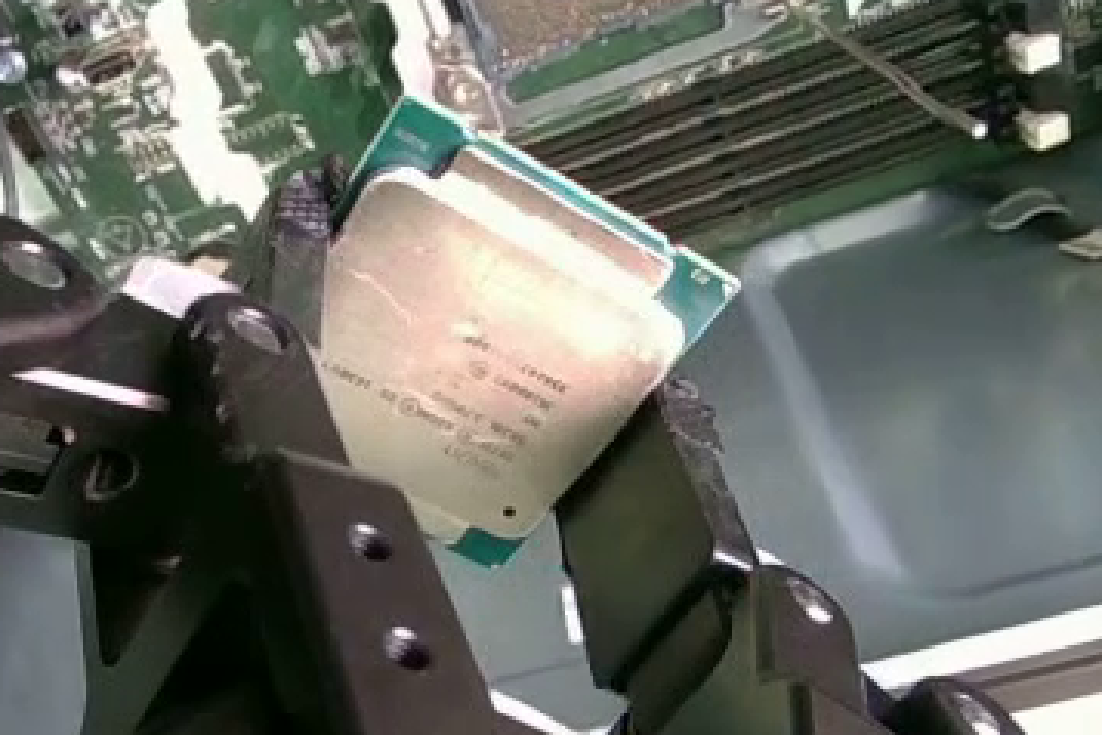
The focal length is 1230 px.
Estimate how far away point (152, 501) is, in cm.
11.6
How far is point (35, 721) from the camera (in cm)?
27.6
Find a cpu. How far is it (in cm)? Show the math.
Position in the image: (489, 372)
Opposite edges: (337, 198), (614, 435)
Apparent size = sqrt((614 - 337)**2 + (435 - 198)**2) = 365 px
Physical size ~ 4.4 cm
Depth = focal length * physical size / apparent size = 1230 * 4.4 / 365 = 14.8 cm
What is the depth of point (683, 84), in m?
0.290
